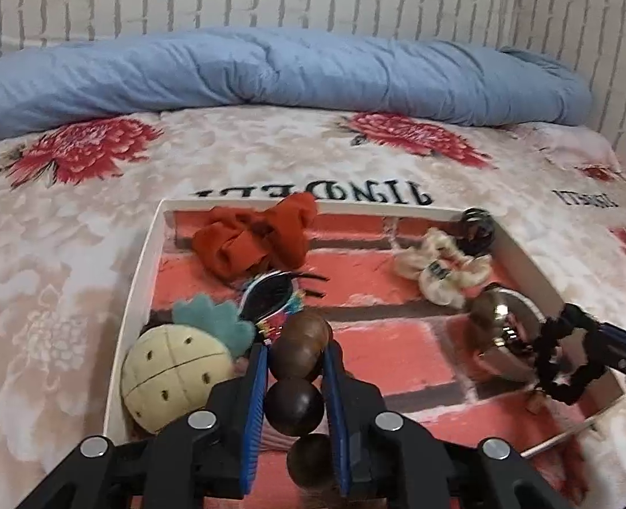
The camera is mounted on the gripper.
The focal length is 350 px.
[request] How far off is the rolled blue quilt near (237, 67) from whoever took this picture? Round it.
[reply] It's about 59 cm away.
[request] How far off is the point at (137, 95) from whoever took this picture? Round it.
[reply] It's about 54 cm away.
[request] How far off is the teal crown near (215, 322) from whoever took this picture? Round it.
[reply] It's about 17 cm away.
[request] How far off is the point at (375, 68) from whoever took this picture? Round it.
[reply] It's about 68 cm away.
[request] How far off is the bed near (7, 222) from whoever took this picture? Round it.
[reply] It's about 27 cm away.
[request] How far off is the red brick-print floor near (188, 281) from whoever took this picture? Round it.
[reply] It's about 25 cm away.
